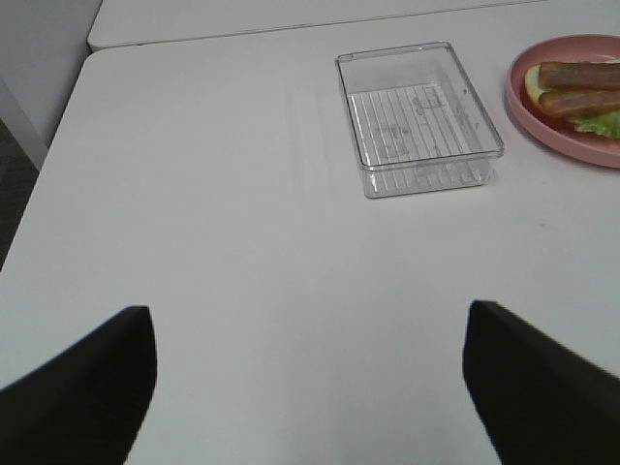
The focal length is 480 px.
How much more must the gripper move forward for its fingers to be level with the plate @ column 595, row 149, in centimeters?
34.9cm
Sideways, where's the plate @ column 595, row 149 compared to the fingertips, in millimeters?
Right by 281mm
